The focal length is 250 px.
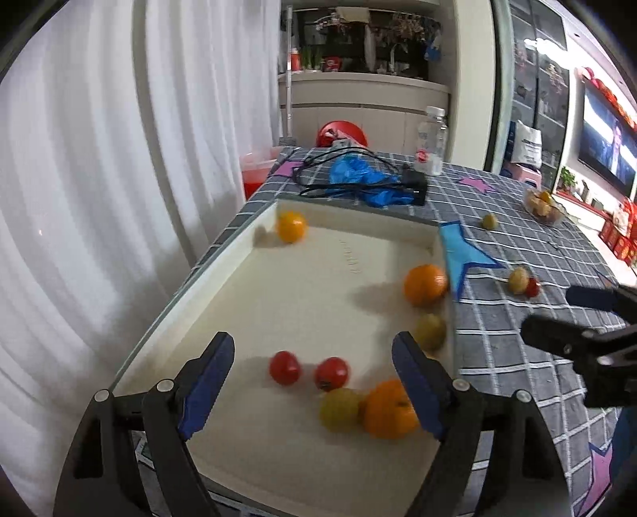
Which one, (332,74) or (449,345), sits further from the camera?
(332,74)

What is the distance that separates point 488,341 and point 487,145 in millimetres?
1656

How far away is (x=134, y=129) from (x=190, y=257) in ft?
1.391

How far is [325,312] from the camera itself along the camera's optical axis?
7.88 inches

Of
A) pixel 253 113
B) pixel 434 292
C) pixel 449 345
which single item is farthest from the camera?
pixel 253 113

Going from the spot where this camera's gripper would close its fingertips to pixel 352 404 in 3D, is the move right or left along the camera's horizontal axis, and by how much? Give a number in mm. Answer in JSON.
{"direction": "right", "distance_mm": 23}

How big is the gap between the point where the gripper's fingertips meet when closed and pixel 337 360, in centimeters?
3.1

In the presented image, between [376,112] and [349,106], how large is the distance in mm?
174

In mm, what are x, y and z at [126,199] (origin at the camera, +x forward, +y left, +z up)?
(410, 410, 158)

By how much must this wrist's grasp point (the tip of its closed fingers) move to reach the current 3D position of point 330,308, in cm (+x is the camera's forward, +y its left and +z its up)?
(7.3, -1.6, 0.3)

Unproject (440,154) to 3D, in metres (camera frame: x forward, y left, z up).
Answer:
(0.444, -0.287, 0.260)

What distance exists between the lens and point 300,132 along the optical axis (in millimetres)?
1435

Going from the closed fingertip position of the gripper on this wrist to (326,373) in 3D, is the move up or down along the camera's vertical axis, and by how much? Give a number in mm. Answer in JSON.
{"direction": "down", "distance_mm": 28}

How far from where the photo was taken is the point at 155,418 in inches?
1.97

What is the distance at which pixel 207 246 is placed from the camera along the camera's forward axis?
751mm

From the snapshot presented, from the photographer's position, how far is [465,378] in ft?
0.484

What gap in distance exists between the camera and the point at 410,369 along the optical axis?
0.277 feet

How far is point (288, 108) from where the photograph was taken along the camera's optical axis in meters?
1.294

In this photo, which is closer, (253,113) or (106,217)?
(106,217)

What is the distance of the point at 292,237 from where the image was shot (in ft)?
0.882

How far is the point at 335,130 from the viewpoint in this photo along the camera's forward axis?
1.197 meters

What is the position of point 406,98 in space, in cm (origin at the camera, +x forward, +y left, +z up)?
(118.3, -59.9, 109.2)

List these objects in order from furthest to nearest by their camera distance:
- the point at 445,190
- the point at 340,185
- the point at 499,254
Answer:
the point at 445,190, the point at 340,185, the point at 499,254

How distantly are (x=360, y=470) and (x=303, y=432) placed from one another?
0.143ft

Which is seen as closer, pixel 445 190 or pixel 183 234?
pixel 445 190

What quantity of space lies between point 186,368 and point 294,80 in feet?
5.545

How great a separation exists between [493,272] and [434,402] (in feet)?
0.820
